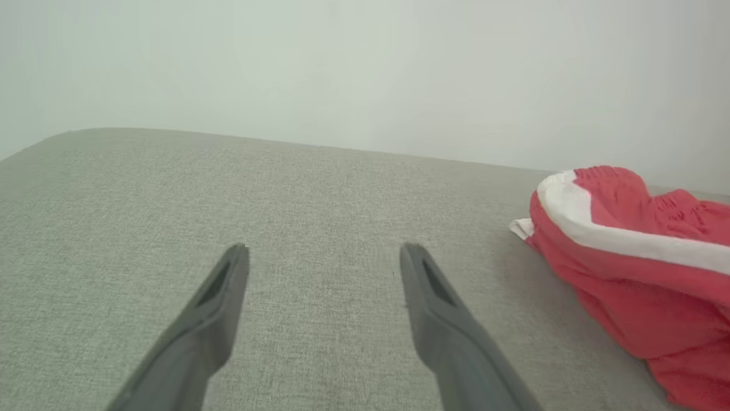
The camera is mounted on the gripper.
More than 3 inches between the camera and the garment at column 676, row 275? True or false? True
Is distance camera to pixel column 687, row 160 smaller than 63 inches? True or false? True
camera distance: pixel column 486, row 189 less than pixel column 628, row 404? True or false? False
Checking: how far is pixel column 628, row 404 from the garment at column 676, row 275? Tell me briefly. I'd say 3.0 inches.
